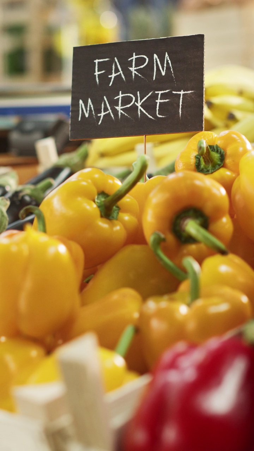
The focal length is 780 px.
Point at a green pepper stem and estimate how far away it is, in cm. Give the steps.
Location: (126, 185)
Edges: (103, 215), (148, 157)
Apparent size = √((148 − 103)² + (215 − 157)²) = 73 px
Actual size ≈ 5.7 cm
Distance from the camera = focal length × actual size ÷ apparent size = 780 × 5.7 ÷ 73 = 60.9 cm
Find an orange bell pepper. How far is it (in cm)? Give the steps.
Location: (95, 212)
Edges: (49, 234), (147, 164)
Apparent size = √((147 − 49)² + (234 − 164)²) = 120 px
Actual size ≈ 9.7 cm
Distance from the camera = focal length × actual size ÷ apparent size = 780 × 9.7 ÷ 120 = 63.0 cm
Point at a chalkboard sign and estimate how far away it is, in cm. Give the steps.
Location: (138, 87)
Edges: (72, 101), (203, 75)
Apparent size = √((203 − 72)² + (101 − 75)²) = 134 px
Actual size ≈ 12.2 cm
Distance from the camera = focal length × actual size ÷ apparent size = 780 × 12.2 ÷ 134 = 71.0 cm
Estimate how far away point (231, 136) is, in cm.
67.7
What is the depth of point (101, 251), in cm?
62.6
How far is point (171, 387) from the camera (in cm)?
43.6
